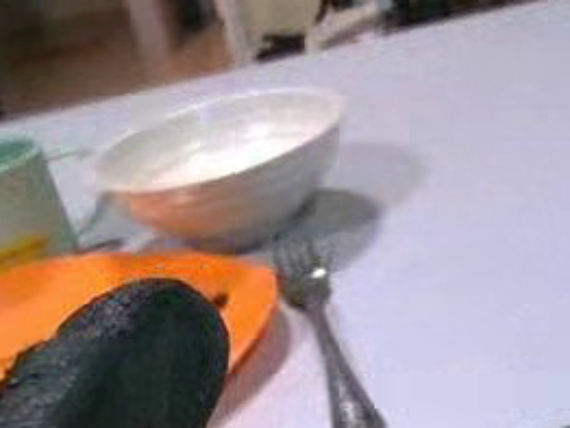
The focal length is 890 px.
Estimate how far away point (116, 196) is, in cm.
48.9
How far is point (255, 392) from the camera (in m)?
0.400
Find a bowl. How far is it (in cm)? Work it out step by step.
Pixel: (214, 192)
Opposite edges: (131, 215), (338, 124)
Span in pixels = √((338 - 131)² + (215 - 124)²) = 226 px
True span ≈ 12.7 cm
Depth = focal length · true span / span in pixels = 890 · 12.7 / 226 = 50.0 cm
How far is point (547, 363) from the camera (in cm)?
38.0
